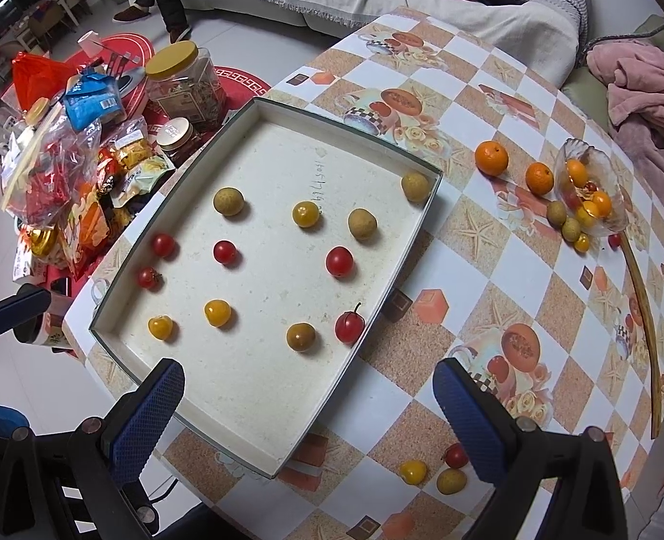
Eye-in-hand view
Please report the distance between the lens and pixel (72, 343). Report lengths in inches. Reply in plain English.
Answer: It's about 9.0 in away.
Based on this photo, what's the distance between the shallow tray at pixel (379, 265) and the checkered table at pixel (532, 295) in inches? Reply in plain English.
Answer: That's roughly 6.4 in.
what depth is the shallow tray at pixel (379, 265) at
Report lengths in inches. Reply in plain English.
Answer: It's about 10.0 in away.
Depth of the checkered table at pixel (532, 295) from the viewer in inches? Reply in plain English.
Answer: I'd estimate 9.7 in.
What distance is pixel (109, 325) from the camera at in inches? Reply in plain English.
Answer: Around 8.8 in.
